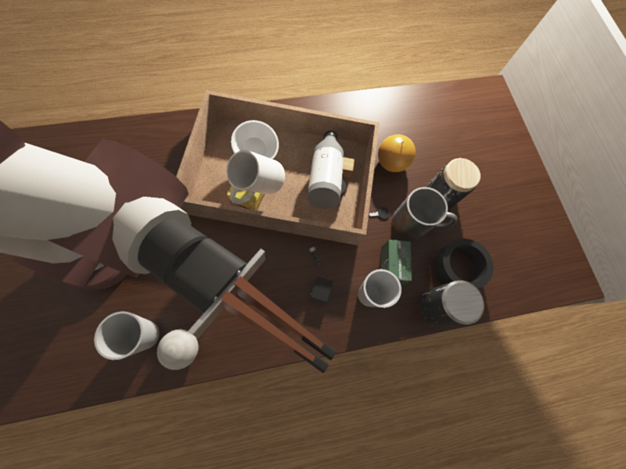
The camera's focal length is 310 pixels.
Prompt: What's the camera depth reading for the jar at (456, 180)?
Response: Maybe 612 mm.

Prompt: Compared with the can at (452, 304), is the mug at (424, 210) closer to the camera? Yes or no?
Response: no

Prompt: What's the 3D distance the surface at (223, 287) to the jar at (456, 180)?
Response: Somewhere around 501 mm.

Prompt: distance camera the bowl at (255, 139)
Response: 674 mm.

